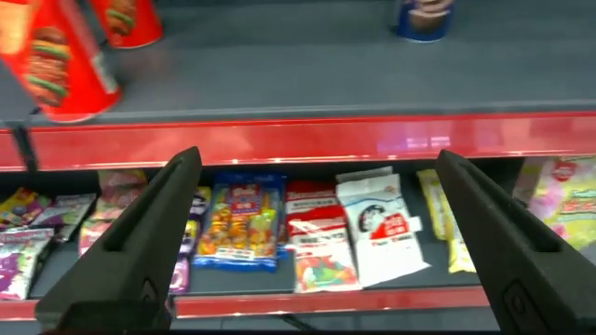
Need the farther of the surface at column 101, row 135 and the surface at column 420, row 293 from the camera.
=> It would be the surface at column 420, row 293.
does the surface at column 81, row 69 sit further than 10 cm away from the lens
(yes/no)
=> yes
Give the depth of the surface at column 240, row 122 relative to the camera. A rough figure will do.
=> The surface at column 240, row 122 sits about 27 cm away.
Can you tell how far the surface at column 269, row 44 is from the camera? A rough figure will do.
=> Approximately 38 cm.
